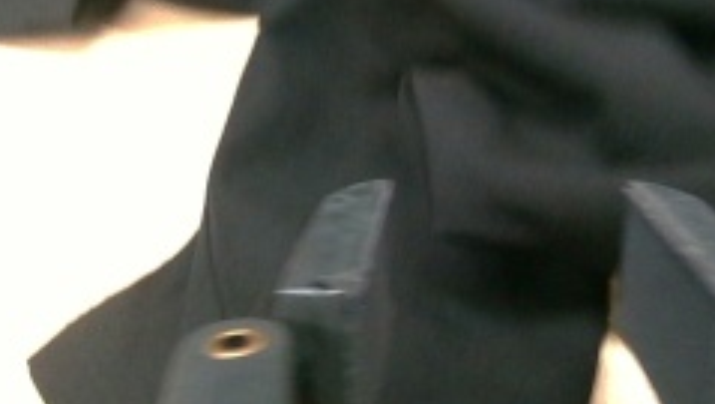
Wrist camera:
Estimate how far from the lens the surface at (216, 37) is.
approx. 22.2 cm
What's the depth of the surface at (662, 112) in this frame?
approx. 13.5 cm
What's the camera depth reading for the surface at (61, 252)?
approx. 18.7 cm
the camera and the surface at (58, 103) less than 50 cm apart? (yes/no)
yes
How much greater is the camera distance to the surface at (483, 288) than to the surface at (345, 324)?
approx. 6.6 cm
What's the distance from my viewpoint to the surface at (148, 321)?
approx. 16.5 cm
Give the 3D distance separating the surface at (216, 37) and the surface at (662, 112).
approx. 14.6 cm
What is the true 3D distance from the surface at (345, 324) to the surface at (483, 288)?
approx. 7.2 cm
